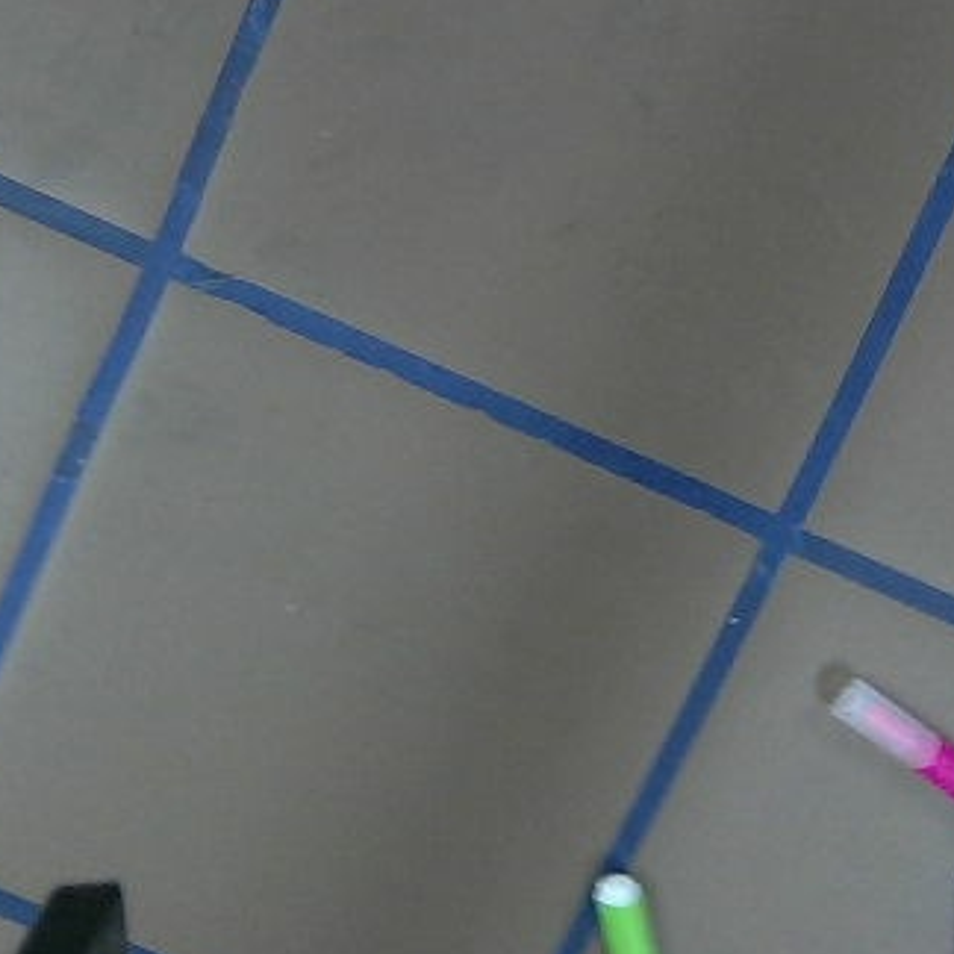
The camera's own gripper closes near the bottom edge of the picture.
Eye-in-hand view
Prompt: Sideways distance, fingertips to the purple pen seen at <920, 749>?
Response: Right 158 millimeters.

Prompt: The purple pen seen at <920, 749> — how far ahead of the fingertips along the approach axis?
Response: Roughly 316 millimeters.

